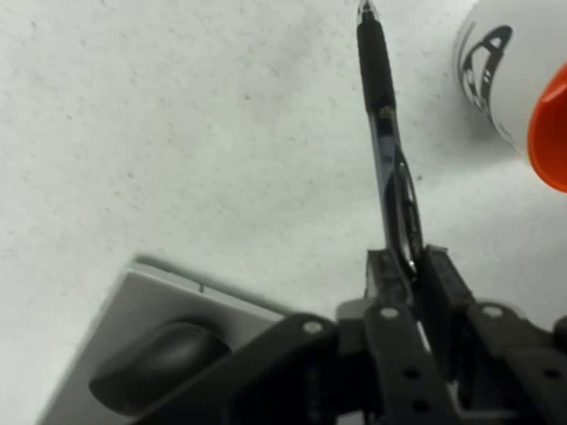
Q: Distance between point <10, 55> and point <494, 369> please
A) 55 cm
B) 29 cm
A: B)
Q: Distance between point <33, 102> and point <101, 49> please
A) 1 cm
B) 10 cm
C) 3 cm
D) 5 cm
A: D)
Q: Distance between point <241, 18> and point <395, 355> please
A) 71 cm
B) 24 cm
C) 41 cm
D) 124 cm
A: B)
